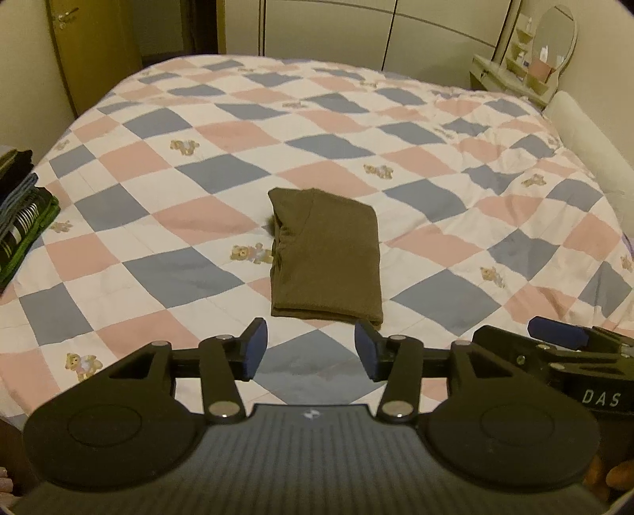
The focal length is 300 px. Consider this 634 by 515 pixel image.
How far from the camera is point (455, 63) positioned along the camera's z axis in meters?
1.61

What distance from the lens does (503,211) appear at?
0.63 meters

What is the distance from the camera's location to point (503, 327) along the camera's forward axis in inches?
18.03

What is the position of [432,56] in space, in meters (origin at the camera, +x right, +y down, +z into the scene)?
(0.842, -1.374, 1.607)

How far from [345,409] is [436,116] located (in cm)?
105.5

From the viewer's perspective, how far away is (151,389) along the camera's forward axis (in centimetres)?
6.2

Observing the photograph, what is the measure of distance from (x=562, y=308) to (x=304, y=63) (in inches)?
47.16

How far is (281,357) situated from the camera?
1.311 feet

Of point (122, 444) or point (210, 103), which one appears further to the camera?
point (210, 103)

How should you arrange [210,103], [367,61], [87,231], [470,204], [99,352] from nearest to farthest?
[99,352] < [87,231] < [470,204] < [210,103] < [367,61]

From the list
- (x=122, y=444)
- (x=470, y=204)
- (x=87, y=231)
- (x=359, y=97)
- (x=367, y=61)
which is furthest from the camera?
(x=367, y=61)

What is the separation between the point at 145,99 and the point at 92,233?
555 millimetres

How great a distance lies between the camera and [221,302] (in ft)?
1.47

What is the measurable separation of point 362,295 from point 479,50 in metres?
2.15

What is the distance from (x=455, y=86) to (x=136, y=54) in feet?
8.05

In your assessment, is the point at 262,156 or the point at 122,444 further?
the point at 262,156

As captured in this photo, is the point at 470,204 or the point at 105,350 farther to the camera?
the point at 470,204

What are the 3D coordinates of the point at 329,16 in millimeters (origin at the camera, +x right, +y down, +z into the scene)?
(120, -1541, 1476)

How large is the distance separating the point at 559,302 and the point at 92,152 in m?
1.19

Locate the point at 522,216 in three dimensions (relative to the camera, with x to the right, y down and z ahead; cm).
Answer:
(52.5, -9.3, 59.9)

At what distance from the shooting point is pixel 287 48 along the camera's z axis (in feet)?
5.54

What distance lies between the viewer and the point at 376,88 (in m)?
0.95

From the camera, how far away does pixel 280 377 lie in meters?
0.39
